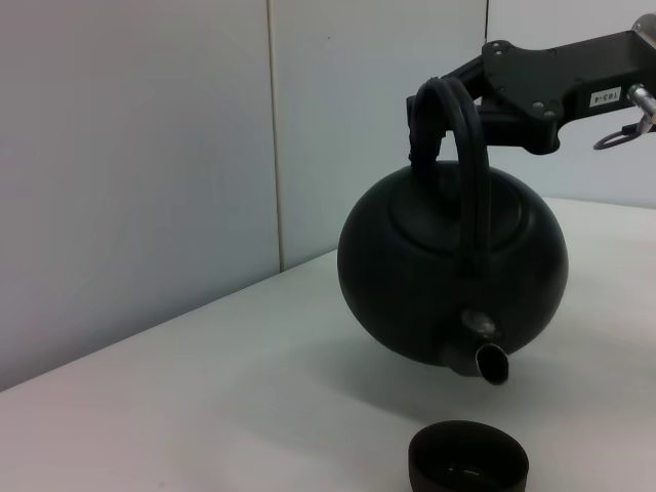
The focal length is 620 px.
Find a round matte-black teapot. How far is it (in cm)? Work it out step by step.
Pixel: (452, 256)
Edge pixels: (374, 186), (563, 292)
Size in pixels = √((563 − 374)² + (292 − 186)²) = 217 px
Real size ≈ 11.2 cm
Distance = focal length × real size / size in pixels = 620 × 11.2 / 217 = 32.0 cm
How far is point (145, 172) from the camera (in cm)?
45.9
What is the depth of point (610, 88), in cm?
31.5
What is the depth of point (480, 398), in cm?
37.0
